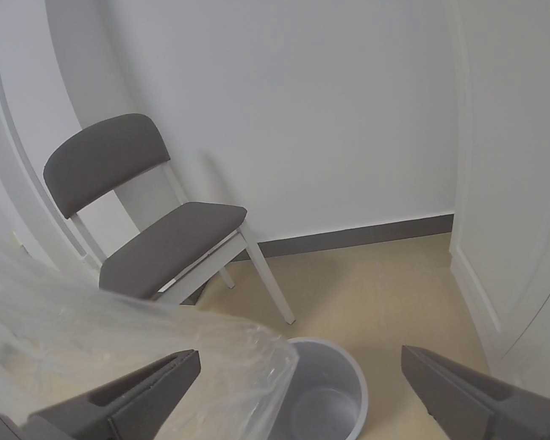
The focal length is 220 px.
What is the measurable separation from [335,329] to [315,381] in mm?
203

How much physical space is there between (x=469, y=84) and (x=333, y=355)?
619mm

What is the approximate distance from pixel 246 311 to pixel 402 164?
31.34 inches

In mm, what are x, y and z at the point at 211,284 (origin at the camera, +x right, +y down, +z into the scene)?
(-317, 311, 1034)

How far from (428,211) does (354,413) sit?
0.748 meters

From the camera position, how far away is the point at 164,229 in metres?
0.572

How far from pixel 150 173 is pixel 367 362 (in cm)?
101.8

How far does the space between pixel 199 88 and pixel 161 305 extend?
0.717 m

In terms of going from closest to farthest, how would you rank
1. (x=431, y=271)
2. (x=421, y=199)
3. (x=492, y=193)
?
(x=492, y=193)
(x=431, y=271)
(x=421, y=199)

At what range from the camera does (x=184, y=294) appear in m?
0.430

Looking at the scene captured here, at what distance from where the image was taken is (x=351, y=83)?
601 mm

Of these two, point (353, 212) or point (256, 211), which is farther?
point (256, 211)

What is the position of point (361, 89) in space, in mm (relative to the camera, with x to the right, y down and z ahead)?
(259, -414, 603)

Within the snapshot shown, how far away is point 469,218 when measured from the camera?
432mm

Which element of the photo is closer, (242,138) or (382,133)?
(382,133)

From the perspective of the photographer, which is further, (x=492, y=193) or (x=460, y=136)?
(x=460, y=136)

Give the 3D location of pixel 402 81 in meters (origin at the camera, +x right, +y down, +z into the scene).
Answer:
(0.380, -0.441, 0.551)

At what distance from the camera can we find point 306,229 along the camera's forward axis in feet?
3.045

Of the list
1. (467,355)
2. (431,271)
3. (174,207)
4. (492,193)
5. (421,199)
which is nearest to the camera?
(492,193)

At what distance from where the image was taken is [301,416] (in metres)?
0.415

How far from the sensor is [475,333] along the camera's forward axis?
0.404 metres

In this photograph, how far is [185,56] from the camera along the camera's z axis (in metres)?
0.662

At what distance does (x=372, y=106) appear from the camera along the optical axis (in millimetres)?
621
